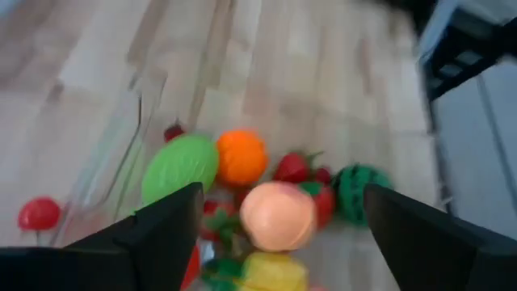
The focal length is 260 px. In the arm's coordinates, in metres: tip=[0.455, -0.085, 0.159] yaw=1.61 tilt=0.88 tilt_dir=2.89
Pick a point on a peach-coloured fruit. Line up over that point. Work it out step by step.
Peach-coloured fruit: pixel (277, 216)
Spot straight below the gripper: (225, 237)
Error right in the image ≈ 0.026 m
Error up in the image ≈ 0.009 m
Image right, in the arm's axes = (cos(yaw), sin(yaw)) = (cos(1.61), sin(1.61)) = (-0.039, 0.999)
Image up, in the arm's axes = (-sin(yaw), cos(yaw)) = (-0.999, -0.039)
Move = error right × image right + error up × image up = 0.026 × (-0.039, 0.999) + 0.009 × (-0.999, -0.039) = (-0.010, 0.026) m
Target = tip + move = (0.455, -0.085) + (-0.010, 0.026) = (0.445, -0.059) m
Distance to move = √((-0.010)² + 0.026²) = 0.028 m
Lined up already (within 0.02 m)? 0.028 ≥ 0.02, so no
